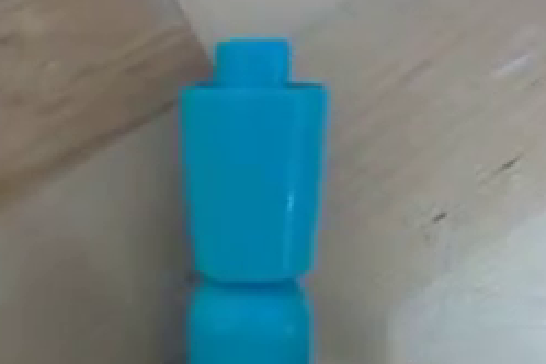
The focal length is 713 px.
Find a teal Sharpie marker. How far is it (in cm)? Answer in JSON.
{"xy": [250, 325], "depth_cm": 8.8}
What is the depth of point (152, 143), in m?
0.097
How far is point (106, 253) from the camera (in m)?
0.100
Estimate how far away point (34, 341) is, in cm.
10.2
